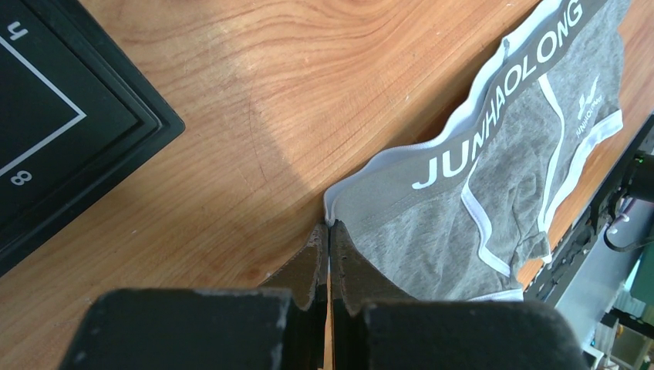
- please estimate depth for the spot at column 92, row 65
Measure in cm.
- 7.1 cm.
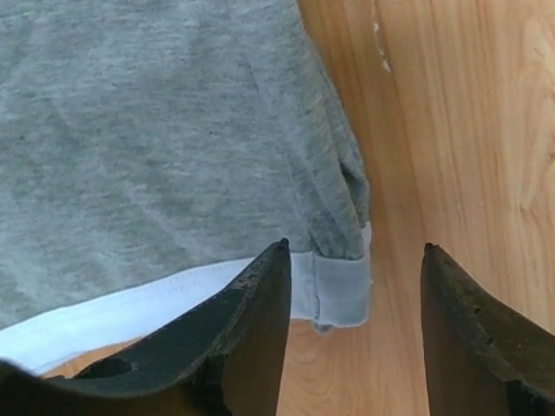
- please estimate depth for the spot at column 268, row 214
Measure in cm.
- 16.1 cm.
